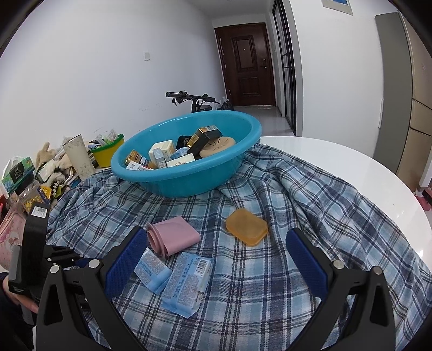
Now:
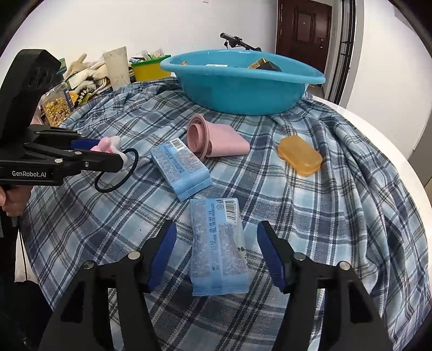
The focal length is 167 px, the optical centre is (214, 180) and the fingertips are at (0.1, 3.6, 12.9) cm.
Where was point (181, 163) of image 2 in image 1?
[148, 266]
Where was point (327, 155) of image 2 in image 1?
[271, 219]
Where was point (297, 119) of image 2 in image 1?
[243, 183]
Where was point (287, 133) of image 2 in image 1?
[234, 204]
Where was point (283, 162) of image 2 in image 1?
[232, 238]
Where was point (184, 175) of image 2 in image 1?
[153, 277]
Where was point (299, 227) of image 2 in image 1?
[252, 294]
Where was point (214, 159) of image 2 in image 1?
[174, 255]
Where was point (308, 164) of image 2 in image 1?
[254, 237]
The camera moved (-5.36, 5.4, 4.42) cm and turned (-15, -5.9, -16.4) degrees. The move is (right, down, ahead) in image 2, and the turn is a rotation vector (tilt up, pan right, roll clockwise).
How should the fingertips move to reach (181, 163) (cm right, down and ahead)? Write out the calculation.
Same point in image 1: (148, 266)
Lens distortion: too large to triangulate
Estimated depth ≈ 17.4 cm
Right of the camera ≈ -3.6 cm
Down from the camera ≈ -1.8 cm
Offset = (right, down, depth) - fingertips = (-3.6, -1.8, 17.4) - (0.1, 3.6, 12.9) = (-3.7, -5.4, 4.5) cm
Between the fingers? no
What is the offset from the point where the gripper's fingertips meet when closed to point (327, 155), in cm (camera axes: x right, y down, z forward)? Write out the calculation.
Same point in image 1: (271, 219)
Lens distortion: too large to triangulate
Estimated depth ≈ 18.0 cm
Right of the camera ≈ 14.7 cm
Down from the camera ≈ -3.3 cm
Offset = (right, down, depth) - fingertips = (14.7, -3.3, 18.0) - (0.1, 3.6, 12.9) = (14.6, -6.9, 5.1) cm
Between the fingers? no
